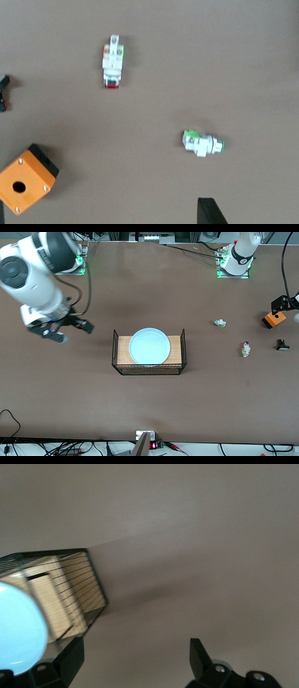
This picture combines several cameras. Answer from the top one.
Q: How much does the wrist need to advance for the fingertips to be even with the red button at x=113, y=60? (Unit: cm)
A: 34.2 centimetres
